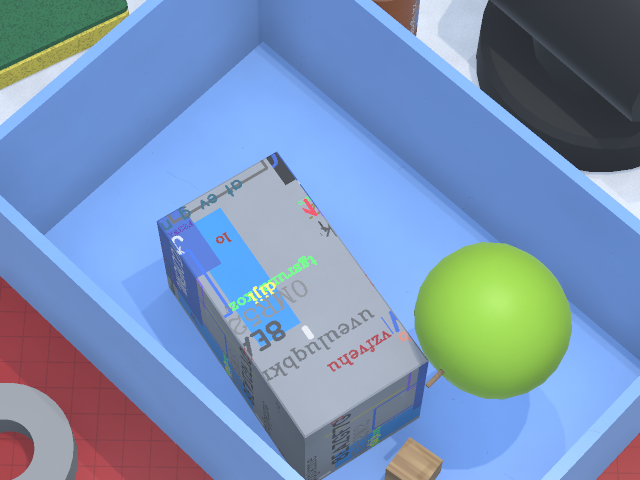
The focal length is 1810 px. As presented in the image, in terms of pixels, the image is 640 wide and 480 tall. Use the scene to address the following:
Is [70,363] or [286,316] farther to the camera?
[70,363]

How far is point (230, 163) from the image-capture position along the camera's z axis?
0.97 m

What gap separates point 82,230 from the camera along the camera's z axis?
0.95m

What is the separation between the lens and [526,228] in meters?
0.91

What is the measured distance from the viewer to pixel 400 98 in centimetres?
91.6

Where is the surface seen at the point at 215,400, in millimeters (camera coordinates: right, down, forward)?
(-46, 70, 791)

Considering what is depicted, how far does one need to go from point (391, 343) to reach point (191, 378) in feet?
0.33

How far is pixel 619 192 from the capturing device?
967mm

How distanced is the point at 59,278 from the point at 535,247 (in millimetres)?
246

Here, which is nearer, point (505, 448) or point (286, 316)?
point (286, 316)

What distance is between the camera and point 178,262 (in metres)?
0.87

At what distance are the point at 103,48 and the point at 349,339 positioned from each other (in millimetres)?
182

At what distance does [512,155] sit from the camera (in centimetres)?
86.5

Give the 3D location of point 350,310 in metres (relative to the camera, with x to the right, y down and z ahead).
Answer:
(0.014, 0.033, 0.845)

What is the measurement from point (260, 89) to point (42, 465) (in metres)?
0.24

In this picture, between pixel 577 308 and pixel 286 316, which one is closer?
pixel 286 316

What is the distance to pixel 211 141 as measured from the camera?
97.4 cm
